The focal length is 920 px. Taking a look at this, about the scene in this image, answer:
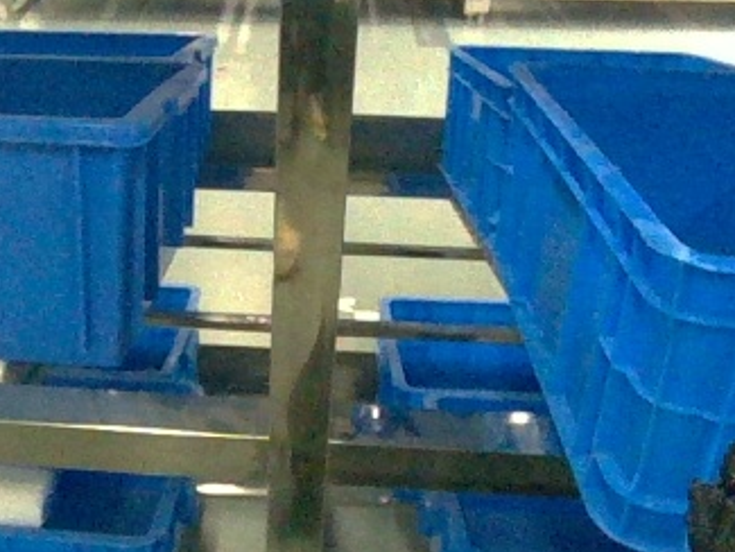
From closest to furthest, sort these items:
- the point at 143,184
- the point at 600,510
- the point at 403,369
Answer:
the point at 600,510 → the point at 143,184 → the point at 403,369

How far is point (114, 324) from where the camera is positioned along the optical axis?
0.598 m

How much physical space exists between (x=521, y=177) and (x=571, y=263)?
0.170m

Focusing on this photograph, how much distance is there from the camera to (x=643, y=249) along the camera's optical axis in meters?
0.453

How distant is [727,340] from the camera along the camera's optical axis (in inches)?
16.91

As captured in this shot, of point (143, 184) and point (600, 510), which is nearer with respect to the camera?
point (600, 510)

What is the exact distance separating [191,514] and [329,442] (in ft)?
1.550

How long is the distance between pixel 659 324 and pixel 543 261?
0.215 m

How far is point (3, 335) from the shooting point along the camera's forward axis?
59.4 centimetres

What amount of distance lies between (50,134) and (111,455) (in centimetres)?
20.6

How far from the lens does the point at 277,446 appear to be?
0.571 metres

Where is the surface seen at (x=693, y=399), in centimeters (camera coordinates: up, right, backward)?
(-5.7, 14.9, -44.5)

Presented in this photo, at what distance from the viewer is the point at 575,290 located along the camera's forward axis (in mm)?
558

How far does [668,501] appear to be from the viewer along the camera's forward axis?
470 mm

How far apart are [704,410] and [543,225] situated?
0.780 ft

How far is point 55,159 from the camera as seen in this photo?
54.7 cm

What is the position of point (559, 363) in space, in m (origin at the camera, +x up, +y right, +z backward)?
(-0.054, 0.117, -0.587)

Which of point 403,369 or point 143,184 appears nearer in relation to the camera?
point 143,184

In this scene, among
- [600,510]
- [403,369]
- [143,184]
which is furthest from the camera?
[403,369]

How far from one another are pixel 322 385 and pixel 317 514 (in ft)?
0.357

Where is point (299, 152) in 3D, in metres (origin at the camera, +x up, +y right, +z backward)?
(0.063, -0.035, -0.467)

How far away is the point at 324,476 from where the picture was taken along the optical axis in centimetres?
58.4
